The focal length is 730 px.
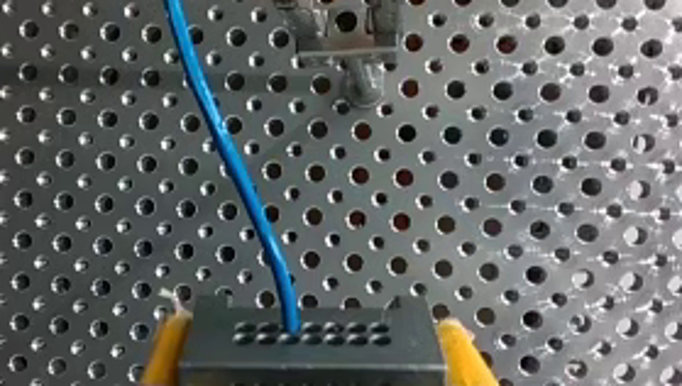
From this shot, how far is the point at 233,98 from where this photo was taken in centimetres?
33.5

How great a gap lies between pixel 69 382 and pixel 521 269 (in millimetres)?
218

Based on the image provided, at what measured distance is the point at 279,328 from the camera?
0.113 m

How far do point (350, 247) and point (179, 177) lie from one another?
0.281 feet

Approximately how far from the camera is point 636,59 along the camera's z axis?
0.323m

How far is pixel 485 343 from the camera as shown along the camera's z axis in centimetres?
32.6

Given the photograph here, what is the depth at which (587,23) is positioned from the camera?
1.072 ft

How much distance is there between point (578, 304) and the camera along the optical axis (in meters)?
0.322

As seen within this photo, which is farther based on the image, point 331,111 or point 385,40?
point 331,111

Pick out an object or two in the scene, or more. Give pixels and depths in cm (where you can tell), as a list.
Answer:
- clip post (341, 30)
- blue cable (216, 118)
- counter (592, 240): 32.5 cm
- connector (316, 353): 10.9 cm

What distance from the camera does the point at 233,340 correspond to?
0.111 meters

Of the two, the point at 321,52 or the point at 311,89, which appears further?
the point at 311,89

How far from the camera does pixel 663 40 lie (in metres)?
0.323

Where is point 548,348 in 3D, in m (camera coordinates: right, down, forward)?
(0.090, 0.068, 0.323)

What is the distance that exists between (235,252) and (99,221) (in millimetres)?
68

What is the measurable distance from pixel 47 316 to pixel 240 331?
26.6 centimetres

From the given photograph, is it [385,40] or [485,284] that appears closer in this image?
[385,40]

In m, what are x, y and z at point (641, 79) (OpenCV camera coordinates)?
(0.127, -0.048, 0.323)
